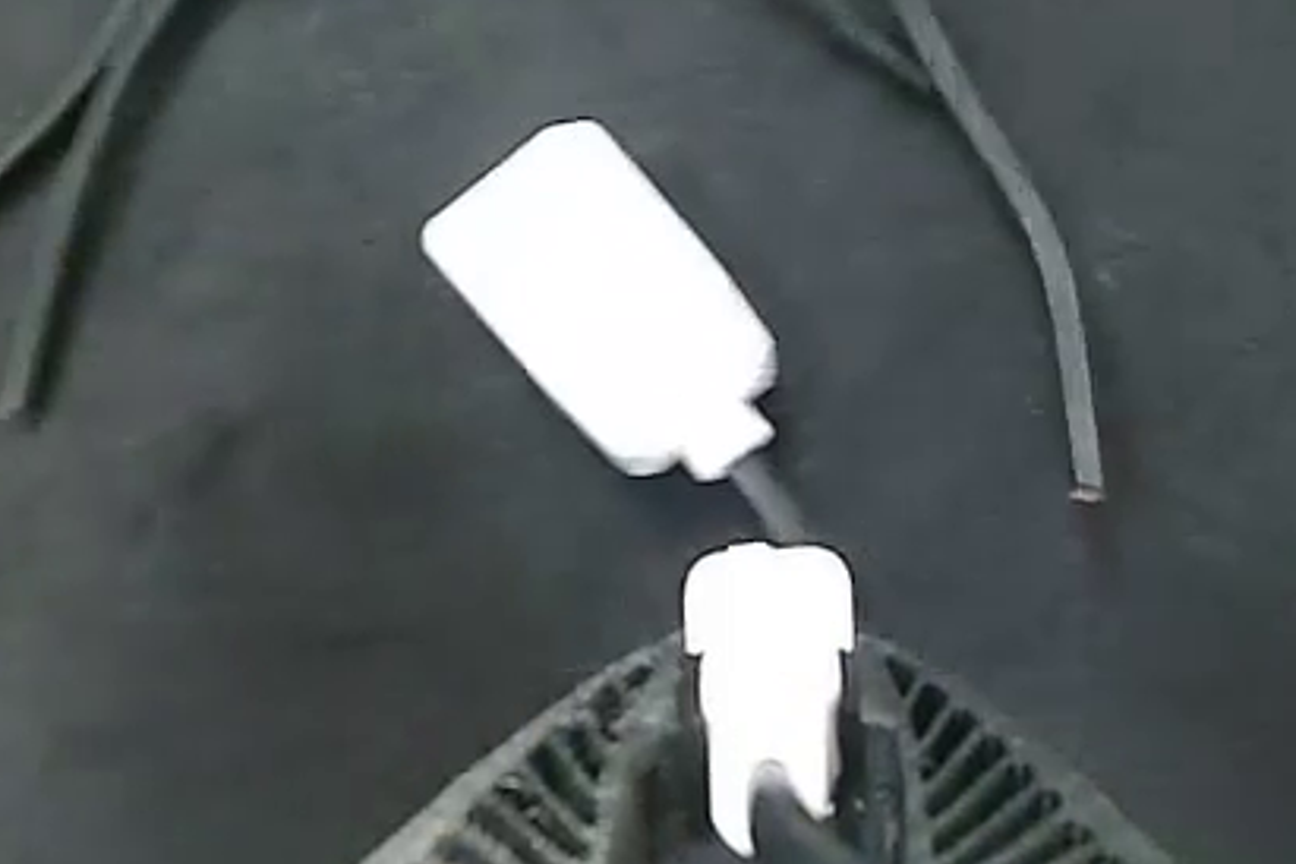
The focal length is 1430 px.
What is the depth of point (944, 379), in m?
0.23
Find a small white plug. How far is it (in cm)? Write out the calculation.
Pixel: (569, 250)
Edges: (497, 169), (740, 455)
Size in pixels = √((740 - 497)² + (455 - 169)²) = 375 px
True size ≈ 5.7 cm
Depth = focal length × true size / size in pixels = 1430 × 5.7 / 375 = 21.7 cm
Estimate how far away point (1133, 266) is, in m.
0.23
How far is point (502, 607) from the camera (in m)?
0.22
